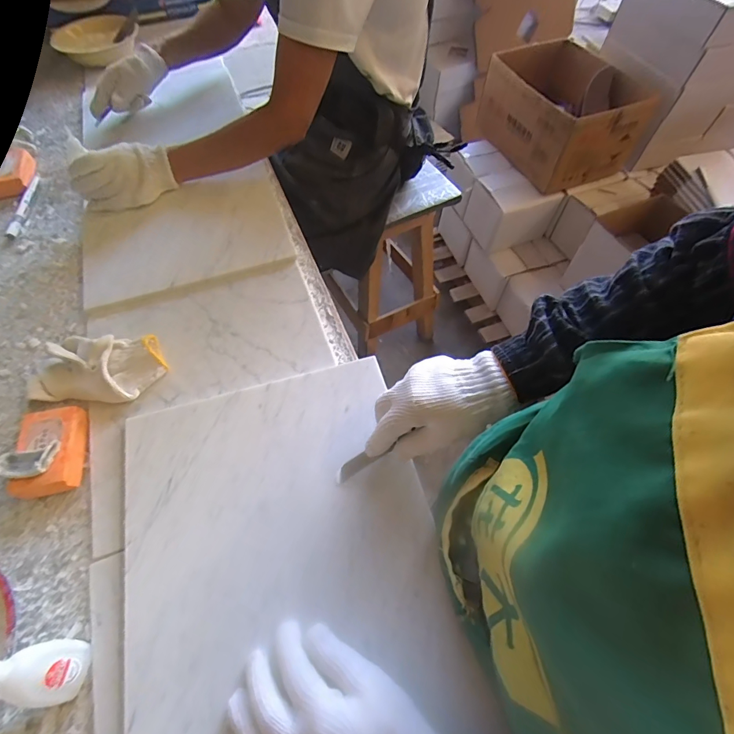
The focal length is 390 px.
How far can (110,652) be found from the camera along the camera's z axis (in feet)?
1.165

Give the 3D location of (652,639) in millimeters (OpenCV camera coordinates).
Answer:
(114, 108, 159)

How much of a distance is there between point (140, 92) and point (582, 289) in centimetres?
81.7

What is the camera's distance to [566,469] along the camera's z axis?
8.51 inches

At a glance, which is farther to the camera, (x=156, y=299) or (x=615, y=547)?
(x=156, y=299)

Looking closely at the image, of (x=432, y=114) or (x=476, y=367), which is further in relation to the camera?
(x=432, y=114)

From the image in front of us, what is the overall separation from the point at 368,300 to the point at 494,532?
96.5 cm

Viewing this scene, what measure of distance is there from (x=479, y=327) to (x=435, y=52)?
1.137 metres

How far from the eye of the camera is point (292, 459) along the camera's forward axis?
432 millimetres

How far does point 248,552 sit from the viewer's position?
1.282ft

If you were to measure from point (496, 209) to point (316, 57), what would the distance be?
0.800 m

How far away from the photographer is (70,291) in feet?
1.854

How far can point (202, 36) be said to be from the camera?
0.712m

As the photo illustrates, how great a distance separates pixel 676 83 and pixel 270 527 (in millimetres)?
1395

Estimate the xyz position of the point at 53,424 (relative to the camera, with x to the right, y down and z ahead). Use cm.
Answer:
(-35.3, 6.4, 43.9)

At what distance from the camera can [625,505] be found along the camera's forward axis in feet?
0.578

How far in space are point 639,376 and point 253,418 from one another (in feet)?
1.226

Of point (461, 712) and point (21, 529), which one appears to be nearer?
point (461, 712)

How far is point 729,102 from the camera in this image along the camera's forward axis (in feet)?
3.739

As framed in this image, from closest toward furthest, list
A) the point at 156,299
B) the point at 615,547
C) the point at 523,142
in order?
the point at 615,547, the point at 156,299, the point at 523,142

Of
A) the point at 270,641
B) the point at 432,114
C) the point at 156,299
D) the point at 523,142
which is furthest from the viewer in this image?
the point at 432,114

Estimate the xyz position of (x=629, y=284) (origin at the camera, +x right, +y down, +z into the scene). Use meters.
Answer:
(0.216, -0.068, 0.328)

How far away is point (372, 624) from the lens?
13.98 inches
